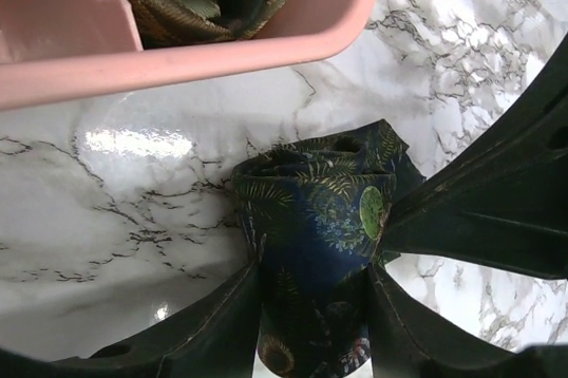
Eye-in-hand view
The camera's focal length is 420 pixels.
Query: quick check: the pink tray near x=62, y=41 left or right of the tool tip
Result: left
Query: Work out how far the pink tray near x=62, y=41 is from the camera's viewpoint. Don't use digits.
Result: eighty-four millimetres
